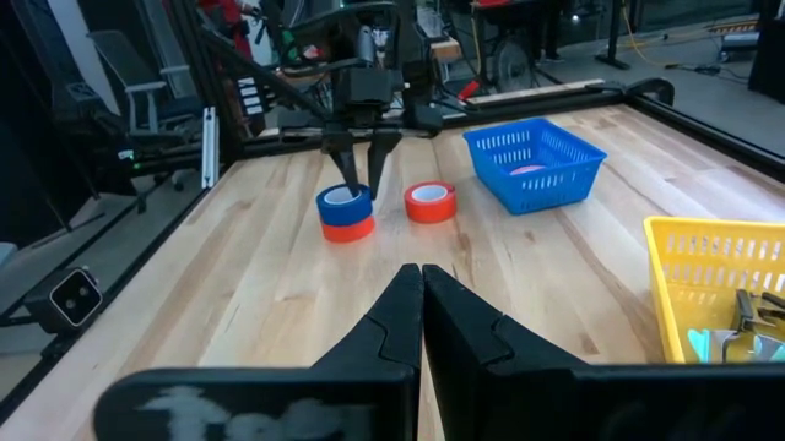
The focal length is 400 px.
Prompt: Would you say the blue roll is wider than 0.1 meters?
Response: nope

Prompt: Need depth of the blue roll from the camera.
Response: Close to 0.426 meters.

